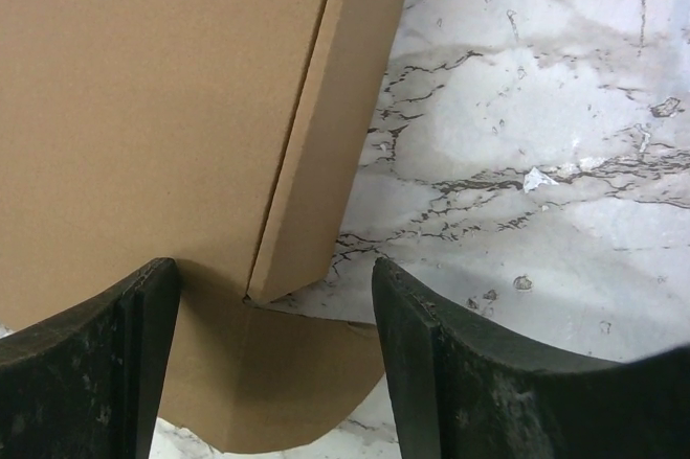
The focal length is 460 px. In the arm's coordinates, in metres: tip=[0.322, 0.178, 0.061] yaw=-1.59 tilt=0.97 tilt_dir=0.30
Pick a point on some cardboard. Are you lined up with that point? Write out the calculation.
Cardboard: at (116, 104)
Spot straight below the gripper: (274, 268)
Error right in the picture ≈ -0.055 m
Error up in the picture ≈ 0.058 m
Picture right, in the arm's axes = (cos(yaw), sin(yaw)) = (cos(-1.59), sin(-1.59)) = (-0.019, -1.000)
Picture up, in the arm's axes = (-sin(yaw), cos(yaw)) = (1.000, -0.019)
Move = error right × picture right + error up × picture up = -0.055 × (-0.019, -1.000) + 0.058 × (1.000, -0.019) = (0.059, 0.054) m
New position = tip + move = (0.322, 0.178) + (0.059, 0.054) = (0.381, 0.232) m
Length of the move = √(0.059² + 0.054²) = 0.080 m
Lined up (within 0.02 m)? 0.080 ≥ 0.02, so no
